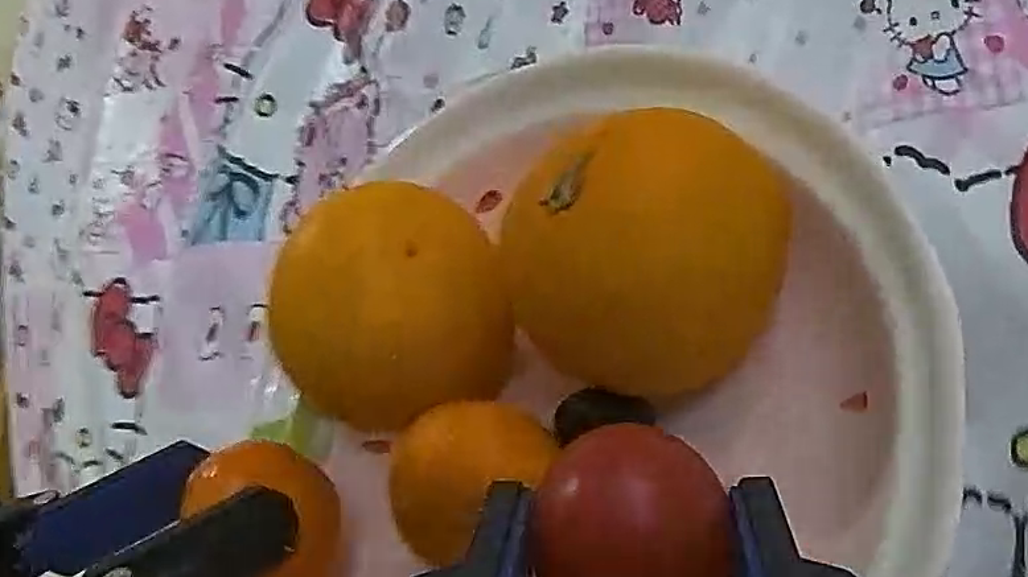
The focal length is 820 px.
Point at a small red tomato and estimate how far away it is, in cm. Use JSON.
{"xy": [630, 514], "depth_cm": 10.4}
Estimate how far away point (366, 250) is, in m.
0.184
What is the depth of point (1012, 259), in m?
0.149
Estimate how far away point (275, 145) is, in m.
0.274
